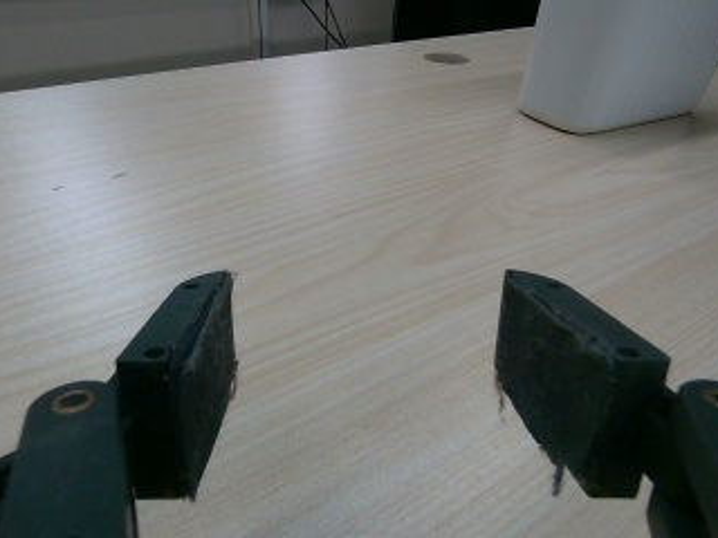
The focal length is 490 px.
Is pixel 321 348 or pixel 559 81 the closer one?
pixel 321 348

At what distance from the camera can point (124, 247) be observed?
213 mm

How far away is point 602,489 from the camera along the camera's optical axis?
0.078 m

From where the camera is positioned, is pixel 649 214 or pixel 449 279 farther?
pixel 649 214

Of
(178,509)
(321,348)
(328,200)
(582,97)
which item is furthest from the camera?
(582,97)

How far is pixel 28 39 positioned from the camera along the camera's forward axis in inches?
46.95

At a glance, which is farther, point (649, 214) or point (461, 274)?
point (649, 214)

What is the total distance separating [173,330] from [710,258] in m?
0.267

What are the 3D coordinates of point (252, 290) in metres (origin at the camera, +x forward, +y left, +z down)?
(0.198, 0.044, 0.009)

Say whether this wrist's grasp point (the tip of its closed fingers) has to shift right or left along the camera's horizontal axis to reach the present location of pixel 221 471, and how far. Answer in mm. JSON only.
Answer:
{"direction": "left", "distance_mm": 41}

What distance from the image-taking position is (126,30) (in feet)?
4.353

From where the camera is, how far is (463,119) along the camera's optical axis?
38.0cm

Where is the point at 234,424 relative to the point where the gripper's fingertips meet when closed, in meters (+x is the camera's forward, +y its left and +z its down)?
(0.034, 0.041, 0.040)

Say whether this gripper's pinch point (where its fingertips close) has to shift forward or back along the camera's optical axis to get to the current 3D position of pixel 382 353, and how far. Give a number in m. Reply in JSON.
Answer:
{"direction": "forward", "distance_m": 0.064}

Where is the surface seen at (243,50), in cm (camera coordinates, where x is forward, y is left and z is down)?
(158.1, 38.3, -72.2)

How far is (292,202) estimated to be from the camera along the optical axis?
257 millimetres

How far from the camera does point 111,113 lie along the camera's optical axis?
0.342m

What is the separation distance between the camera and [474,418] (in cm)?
15.9

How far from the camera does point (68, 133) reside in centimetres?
30.8

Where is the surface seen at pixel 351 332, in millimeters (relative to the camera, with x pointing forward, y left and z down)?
(184, 3, 24)

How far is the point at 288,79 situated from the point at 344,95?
62mm

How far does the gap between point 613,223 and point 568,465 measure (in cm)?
22.1

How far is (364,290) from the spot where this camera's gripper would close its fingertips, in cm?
9.1

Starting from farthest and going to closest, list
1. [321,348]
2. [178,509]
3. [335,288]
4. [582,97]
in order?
1. [582,97]
2. [335,288]
3. [321,348]
4. [178,509]

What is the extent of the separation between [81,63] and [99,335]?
4.744 feet

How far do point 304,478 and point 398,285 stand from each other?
0.096m

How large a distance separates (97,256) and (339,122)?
0.209 metres
